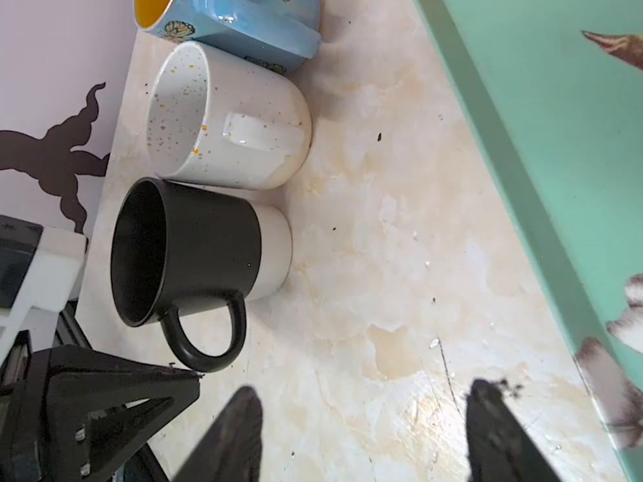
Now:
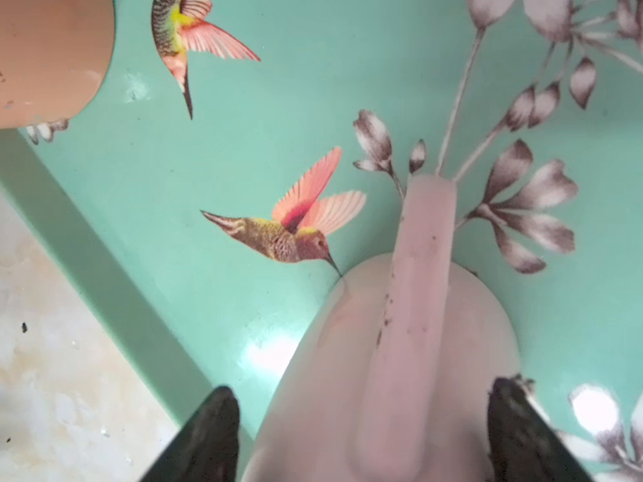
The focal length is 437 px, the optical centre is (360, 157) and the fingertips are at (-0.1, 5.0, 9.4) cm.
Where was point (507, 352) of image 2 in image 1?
out of view
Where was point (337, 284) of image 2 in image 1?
out of view
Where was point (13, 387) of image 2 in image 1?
[353, 185]
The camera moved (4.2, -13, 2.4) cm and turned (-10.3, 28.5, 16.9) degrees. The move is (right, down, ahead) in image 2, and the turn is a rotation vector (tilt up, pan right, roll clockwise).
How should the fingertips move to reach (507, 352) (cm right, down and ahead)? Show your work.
Same point in image 1: out of view, so can't triangulate
Depth by eye: about 14.5 cm
Right of the camera: about 4.9 cm
Down from the camera: about 6.1 cm
From the fingertips = (right, down, depth) - fingertips = (4.9, 6.1, 14.5) - (-0.1, 5.0, 9.4) = (5.0, 1.1, 5.1) cm
If I closed now, would that point be between the fingertips? no
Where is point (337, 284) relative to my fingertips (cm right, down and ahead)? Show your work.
Same point in image 1: out of view, so can't triangulate
Depth by eye: about 17.4 cm
Right of the camera: about -0.9 cm
Down from the camera: about 4.7 cm
From the fingertips = (right, down, depth) - fingertips = (-0.9, 4.7, 17.4) - (-0.1, 5.0, 9.4) = (-0.8, -0.3, 8.0) cm
If I closed now, would that point be between the fingertips? no
